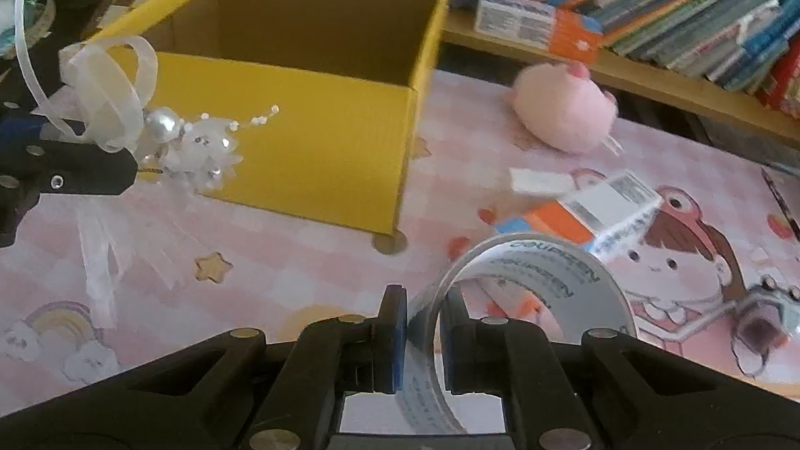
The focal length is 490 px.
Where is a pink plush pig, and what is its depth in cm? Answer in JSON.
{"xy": [564, 110], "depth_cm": 41.7}
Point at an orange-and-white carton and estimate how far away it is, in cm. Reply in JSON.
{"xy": [594, 214], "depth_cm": 31.9}
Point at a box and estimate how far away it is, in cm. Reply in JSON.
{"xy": [315, 137], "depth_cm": 30.1}
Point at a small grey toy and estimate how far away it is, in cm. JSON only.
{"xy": [765, 315], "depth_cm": 28.7}
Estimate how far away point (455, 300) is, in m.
0.118
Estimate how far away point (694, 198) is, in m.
0.441
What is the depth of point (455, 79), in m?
0.542
